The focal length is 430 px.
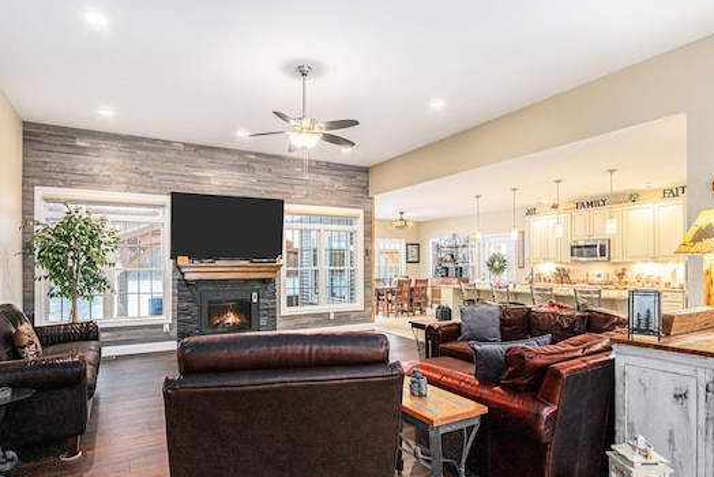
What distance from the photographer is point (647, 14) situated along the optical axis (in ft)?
10.9

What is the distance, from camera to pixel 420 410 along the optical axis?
7.28ft

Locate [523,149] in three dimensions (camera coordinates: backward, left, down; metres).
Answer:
(-5.21, -1.98, -1.05)

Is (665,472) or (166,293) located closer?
(665,472)

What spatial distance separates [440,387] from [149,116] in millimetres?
4870

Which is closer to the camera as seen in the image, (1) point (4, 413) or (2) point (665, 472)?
(2) point (665, 472)

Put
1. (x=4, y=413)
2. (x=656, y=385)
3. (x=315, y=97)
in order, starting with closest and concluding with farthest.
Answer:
(x=656, y=385) < (x=4, y=413) < (x=315, y=97)

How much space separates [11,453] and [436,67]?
4.44 meters

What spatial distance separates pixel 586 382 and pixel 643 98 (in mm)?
3049

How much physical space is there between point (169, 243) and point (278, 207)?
1.83 m

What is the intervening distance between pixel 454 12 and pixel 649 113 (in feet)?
7.07

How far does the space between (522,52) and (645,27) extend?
0.90 metres

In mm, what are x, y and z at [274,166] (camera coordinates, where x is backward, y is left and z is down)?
(-7464, 1430, -1226)

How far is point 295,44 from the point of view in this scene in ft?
12.1

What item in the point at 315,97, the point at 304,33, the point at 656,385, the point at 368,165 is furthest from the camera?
the point at 368,165

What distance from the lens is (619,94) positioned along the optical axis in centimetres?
428

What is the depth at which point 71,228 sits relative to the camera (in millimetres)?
4875

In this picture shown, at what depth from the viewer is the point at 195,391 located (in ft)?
4.66

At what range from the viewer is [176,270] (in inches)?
257

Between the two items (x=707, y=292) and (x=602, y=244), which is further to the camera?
(x=602, y=244)

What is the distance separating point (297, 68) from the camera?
4130mm

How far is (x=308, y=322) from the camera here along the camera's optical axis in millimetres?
7710

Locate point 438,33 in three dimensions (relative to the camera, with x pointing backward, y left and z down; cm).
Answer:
(-355, -65, -164)
